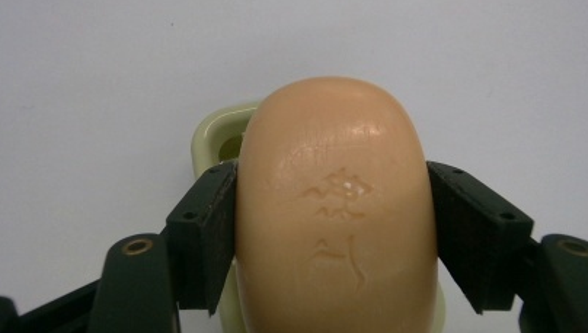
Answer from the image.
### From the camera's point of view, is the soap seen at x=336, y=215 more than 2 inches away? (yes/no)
yes

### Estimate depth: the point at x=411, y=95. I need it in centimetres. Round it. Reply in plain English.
From where the picture was taken, the point at x=411, y=95 is about 20 centimetres away.

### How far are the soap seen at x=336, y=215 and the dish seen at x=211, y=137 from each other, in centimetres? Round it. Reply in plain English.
Measured in 3D, the distance from the soap seen at x=336, y=215 to the dish seen at x=211, y=137 is 9 centimetres.

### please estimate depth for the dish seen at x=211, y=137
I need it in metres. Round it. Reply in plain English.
The estimated depth of the dish seen at x=211, y=137 from the camera is 0.15 metres.

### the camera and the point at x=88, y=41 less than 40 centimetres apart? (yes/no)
yes

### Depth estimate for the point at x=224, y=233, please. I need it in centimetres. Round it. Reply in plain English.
From where the picture was taken, the point at x=224, y=233 is about 8 centimetres away.

